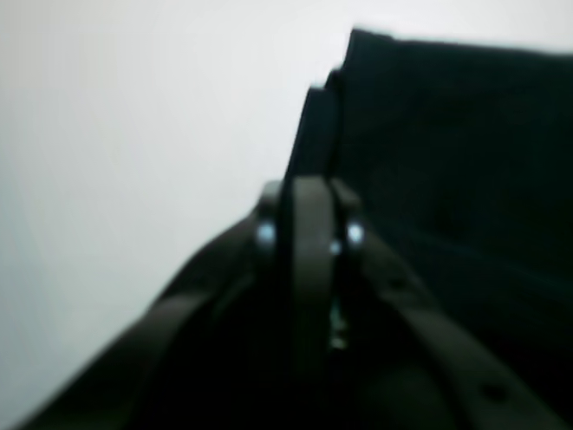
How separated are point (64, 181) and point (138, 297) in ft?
0.205

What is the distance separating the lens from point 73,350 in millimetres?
204

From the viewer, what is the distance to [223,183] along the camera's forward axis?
20.7 centimetres

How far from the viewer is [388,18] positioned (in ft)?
0.682

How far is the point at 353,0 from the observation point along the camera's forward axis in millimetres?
211

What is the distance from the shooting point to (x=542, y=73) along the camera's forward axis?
0.201m

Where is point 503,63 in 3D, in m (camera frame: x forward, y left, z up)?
(0.202, -0.093, 0.064)

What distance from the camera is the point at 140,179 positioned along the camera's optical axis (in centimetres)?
21.1

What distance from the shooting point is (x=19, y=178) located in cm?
21.6

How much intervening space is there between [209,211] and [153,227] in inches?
1.03

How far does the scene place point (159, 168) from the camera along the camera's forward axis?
0.211 metres

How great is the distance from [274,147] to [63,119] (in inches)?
3.84

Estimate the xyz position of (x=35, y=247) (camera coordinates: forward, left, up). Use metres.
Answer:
(0.212, 0.112, -0.015)

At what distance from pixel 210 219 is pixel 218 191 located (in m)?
0.013

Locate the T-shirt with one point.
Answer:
(556,181)
